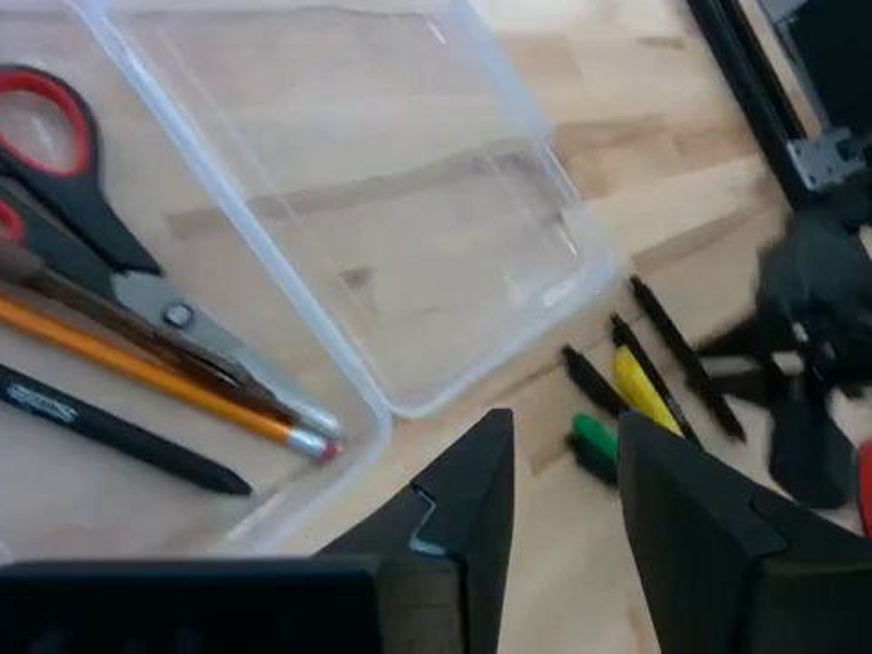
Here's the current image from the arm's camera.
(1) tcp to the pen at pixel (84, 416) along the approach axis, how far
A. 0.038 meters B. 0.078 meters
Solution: B
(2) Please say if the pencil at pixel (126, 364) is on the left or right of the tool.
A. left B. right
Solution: A
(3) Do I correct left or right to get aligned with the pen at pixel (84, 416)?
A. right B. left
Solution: B
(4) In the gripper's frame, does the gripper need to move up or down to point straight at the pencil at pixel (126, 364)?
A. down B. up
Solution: A
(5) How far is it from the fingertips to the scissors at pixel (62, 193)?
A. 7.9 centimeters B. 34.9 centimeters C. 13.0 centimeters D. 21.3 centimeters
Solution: D
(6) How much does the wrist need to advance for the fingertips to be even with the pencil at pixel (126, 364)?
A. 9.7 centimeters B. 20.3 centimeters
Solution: A
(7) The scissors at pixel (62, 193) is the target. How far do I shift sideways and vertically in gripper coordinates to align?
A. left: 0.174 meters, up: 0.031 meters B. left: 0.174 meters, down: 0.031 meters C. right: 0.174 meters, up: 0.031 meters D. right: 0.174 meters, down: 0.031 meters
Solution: A
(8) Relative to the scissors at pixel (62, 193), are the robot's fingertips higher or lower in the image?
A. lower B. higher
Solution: A
